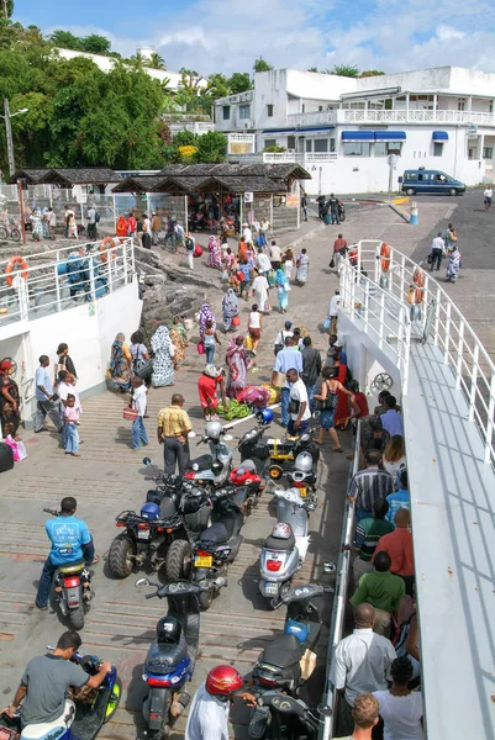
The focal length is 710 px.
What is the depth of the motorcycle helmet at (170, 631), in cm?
594.3
